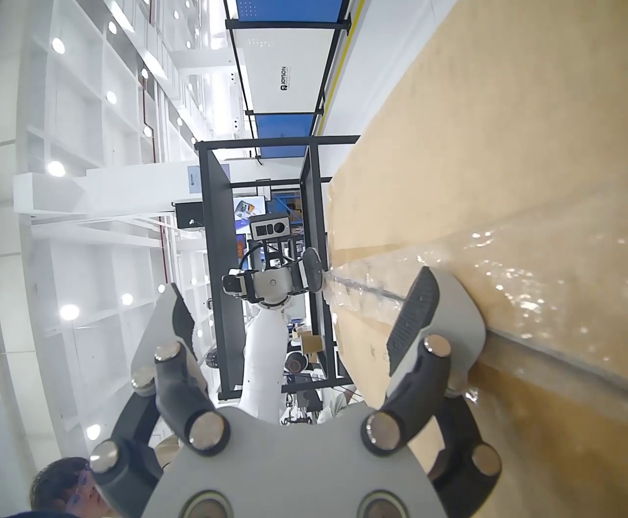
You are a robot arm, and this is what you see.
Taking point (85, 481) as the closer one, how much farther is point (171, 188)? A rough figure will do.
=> 2890 millimeters
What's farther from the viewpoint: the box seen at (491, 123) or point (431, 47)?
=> point (431, 47)
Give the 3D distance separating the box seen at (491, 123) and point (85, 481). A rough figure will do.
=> 1097 millimeters
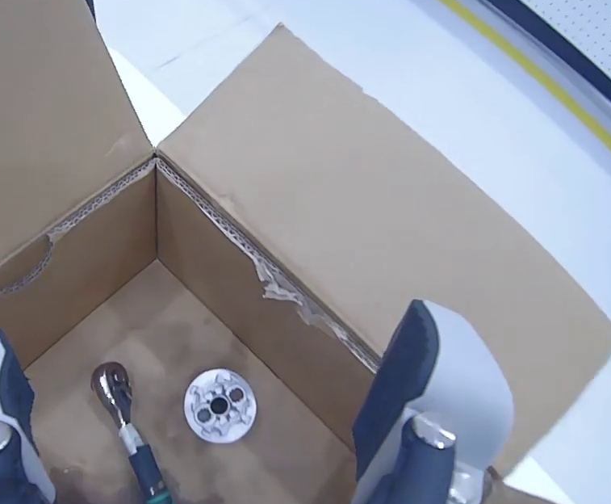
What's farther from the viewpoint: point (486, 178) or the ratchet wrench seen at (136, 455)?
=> point (486, 178)
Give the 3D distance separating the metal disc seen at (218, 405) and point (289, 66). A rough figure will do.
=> 256 millimeters
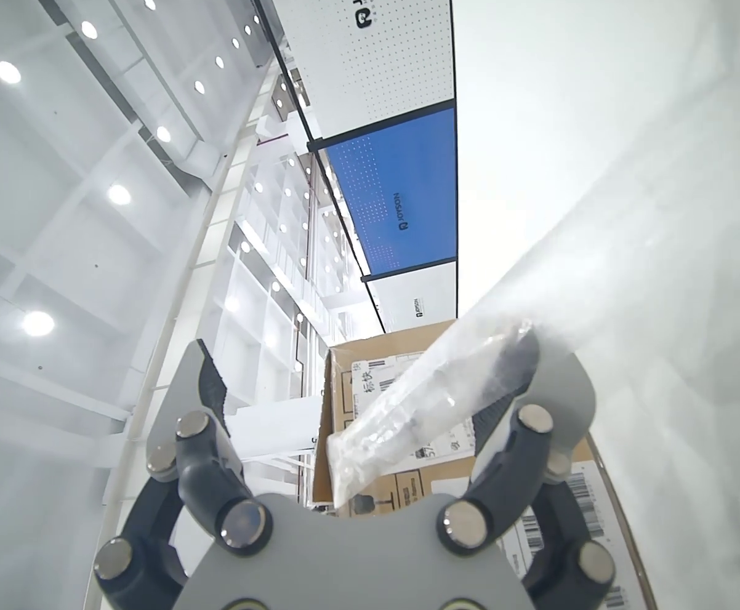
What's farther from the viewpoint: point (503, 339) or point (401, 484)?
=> point (401, 484)
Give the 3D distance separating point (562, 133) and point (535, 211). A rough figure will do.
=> 54 millimeters
